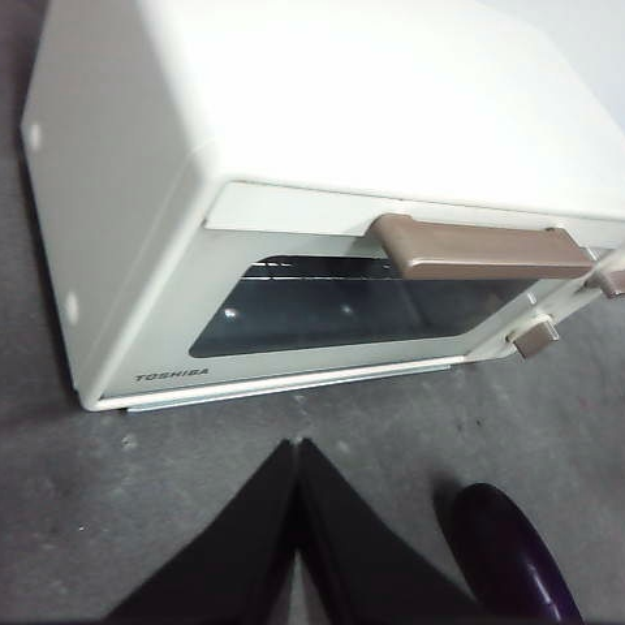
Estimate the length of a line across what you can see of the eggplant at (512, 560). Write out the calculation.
Physical span ≈ 5.5 cm
Endpoints: (469, 584), (544, 543)
Span in the image = √((544 − 469)² + (584 − 543)²) = 85 px
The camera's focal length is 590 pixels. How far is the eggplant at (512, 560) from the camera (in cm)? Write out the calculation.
Depth = focal length × physical span / span in the image = 590 × 5.5 / 85 = 38.2 cm
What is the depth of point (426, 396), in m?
0.482
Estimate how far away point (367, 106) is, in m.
0.253
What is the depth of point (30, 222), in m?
0.391
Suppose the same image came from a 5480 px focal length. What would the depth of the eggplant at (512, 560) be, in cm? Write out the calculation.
Depth = focal length × physical span / span in the image = 5480 × 5.5 / 85 = 354.6 cm
